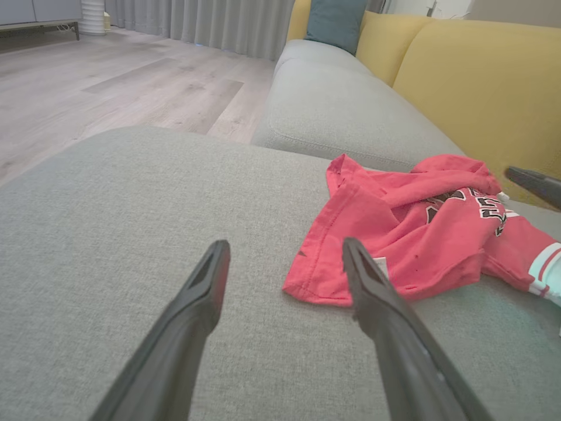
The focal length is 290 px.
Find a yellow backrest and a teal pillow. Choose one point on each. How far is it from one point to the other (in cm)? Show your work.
Yellow backrest: pixel (523, 87), depth ≈ 65.5 cm
Teal pillow: pixel (334, 24), depth ≈ 230.5 cm
Offset in the image plane ≈ 132.1 cm
Depth offset = 230.5 - 65.5 = 165.0 cm
Distance = sqrt(offset in the image plane^2 + depth offset^2) = sqrt(132.1^2 + 165.0^2) = 211.4 cm
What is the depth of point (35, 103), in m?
1.234
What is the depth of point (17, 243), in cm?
21.7
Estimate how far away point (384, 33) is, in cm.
175.3
